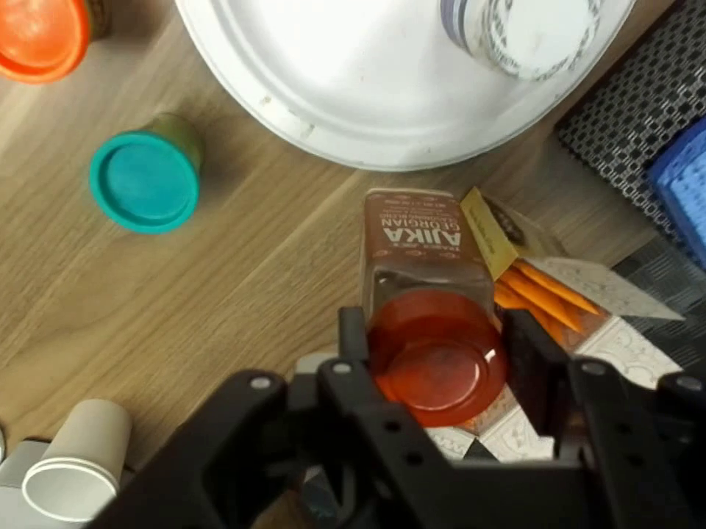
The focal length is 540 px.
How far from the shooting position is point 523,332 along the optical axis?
0.494 ft

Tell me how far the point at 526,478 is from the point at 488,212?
0.21m

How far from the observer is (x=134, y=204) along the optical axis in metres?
0.26

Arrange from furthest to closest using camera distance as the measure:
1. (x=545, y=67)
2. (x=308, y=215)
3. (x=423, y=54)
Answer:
(x=308, y=215) → (x=423, y=54) → (x=545, y=67)

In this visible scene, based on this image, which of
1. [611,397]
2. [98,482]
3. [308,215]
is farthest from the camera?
[98,482]

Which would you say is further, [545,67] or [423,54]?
[423,54]

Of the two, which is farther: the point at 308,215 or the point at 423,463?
the point at 308,215

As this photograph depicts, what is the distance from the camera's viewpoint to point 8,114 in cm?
28.6

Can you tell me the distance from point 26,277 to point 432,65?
0.920 feet

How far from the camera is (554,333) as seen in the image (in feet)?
0.94

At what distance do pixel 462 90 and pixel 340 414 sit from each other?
0.751ft

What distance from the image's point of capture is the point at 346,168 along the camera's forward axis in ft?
1.02

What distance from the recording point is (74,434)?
37.0 cm

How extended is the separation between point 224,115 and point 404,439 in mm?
241

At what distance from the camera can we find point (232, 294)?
14.03 inches

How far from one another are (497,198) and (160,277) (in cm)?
21.7

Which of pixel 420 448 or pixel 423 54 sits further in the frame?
pixel 423 54

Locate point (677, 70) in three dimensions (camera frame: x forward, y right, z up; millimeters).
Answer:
(242, 142, 85)

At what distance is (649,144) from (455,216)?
10.2 cm

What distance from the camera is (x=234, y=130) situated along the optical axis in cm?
29.7

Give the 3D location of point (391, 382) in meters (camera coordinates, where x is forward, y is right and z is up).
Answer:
(0.161, 0.011, -0.035)

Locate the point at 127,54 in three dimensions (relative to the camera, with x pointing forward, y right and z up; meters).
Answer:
(0.273, -0.115, 0.108)

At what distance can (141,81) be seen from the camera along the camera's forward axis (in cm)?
28.0
